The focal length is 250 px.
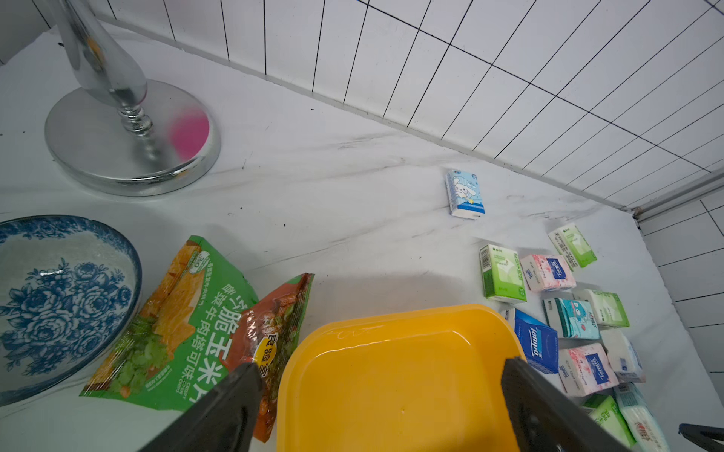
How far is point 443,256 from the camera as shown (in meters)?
0.369

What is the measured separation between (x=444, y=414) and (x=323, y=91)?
0.482 m

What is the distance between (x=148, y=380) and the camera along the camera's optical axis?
192mm

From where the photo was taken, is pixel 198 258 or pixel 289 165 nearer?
pixel 198 258

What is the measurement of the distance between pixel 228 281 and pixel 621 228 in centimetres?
77.5

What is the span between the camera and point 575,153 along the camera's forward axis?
0.520 metres

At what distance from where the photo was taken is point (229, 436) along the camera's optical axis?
79 mm

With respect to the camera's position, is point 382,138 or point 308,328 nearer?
point 308,328

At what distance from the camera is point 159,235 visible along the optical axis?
0.844ft

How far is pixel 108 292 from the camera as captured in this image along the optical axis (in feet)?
0.727

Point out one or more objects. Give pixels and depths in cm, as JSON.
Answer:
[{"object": "crinkly foil snack bag", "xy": [188, 324], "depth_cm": 19.4}]

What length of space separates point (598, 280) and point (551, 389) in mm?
534

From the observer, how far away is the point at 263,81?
39.9 cm

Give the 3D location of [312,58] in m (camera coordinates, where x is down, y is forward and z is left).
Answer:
(-0.255, 0.410, 0.101)

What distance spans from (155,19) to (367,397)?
1.826 feet

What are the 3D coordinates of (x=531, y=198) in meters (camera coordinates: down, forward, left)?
(-0.054, 0.508, -0.312)

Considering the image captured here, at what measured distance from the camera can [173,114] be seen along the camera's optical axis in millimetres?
307

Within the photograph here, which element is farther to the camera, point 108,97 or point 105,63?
point 108,97
